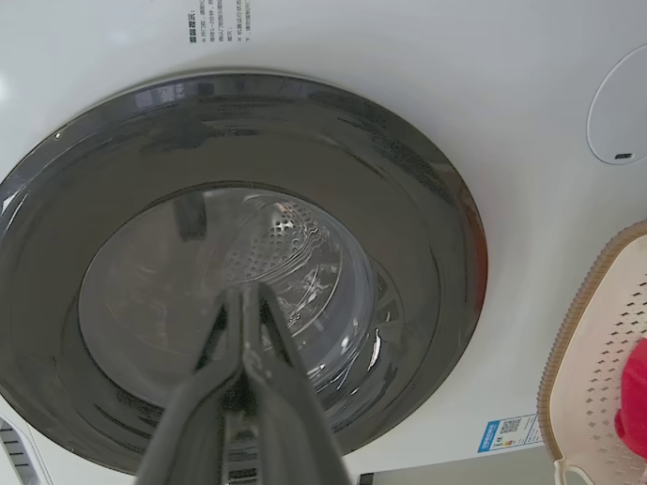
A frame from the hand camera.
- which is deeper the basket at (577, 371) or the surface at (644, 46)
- Probably the basket at (577, 371).
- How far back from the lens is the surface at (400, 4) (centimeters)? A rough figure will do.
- About 33 centimeters.
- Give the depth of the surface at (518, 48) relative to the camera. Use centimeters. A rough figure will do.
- 37 centimeters or so.
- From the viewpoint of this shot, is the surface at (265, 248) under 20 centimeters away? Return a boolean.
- false
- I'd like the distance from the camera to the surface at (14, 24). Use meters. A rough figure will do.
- The camera is 0.28 meters from the surface at (14, 24).
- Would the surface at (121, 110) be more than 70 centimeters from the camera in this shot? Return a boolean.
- false
